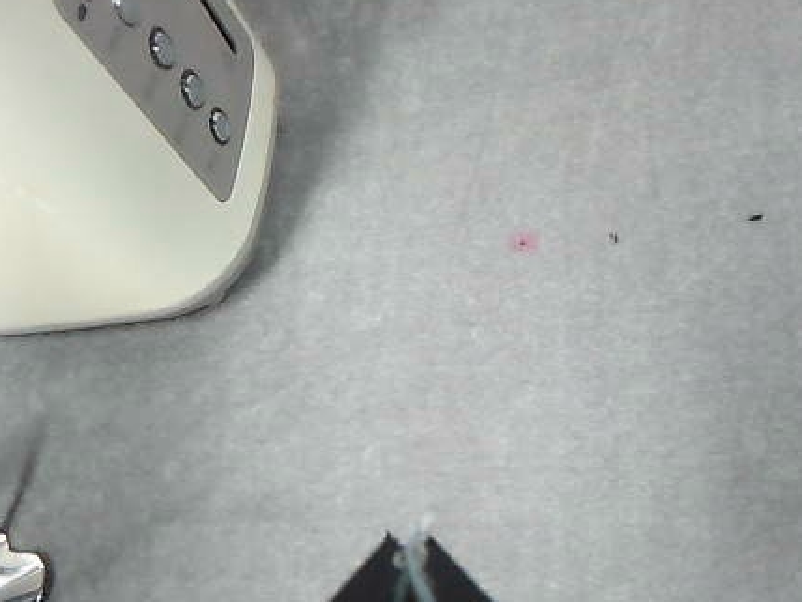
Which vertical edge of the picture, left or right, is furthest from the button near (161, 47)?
Right.

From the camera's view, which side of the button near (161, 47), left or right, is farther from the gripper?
Left.

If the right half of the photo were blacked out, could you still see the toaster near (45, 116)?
Yes.

